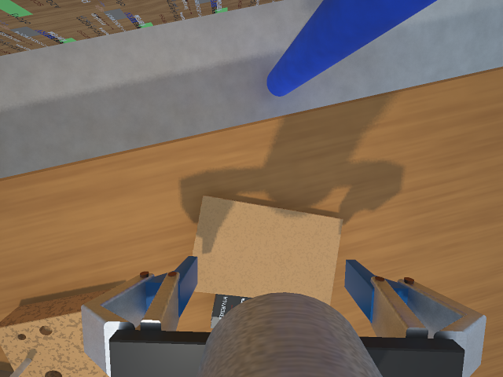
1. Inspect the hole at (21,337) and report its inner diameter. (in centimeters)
0.6
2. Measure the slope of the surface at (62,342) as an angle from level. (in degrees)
0
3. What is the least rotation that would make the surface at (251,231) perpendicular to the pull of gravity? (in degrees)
15
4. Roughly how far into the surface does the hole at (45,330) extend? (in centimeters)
0.4
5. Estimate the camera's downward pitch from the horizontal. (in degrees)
75
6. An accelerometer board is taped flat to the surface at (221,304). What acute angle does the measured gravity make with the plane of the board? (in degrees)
90
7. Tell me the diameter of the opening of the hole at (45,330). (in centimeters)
0.9
